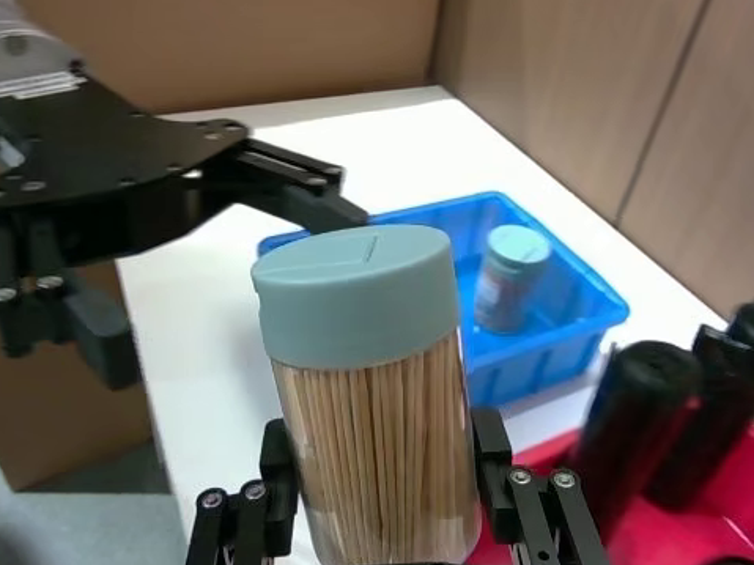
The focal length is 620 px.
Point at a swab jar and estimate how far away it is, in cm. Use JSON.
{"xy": [370, 384], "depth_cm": 12.8}
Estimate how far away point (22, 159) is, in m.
0.203
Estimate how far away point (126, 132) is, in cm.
20.9
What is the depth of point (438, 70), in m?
0.915
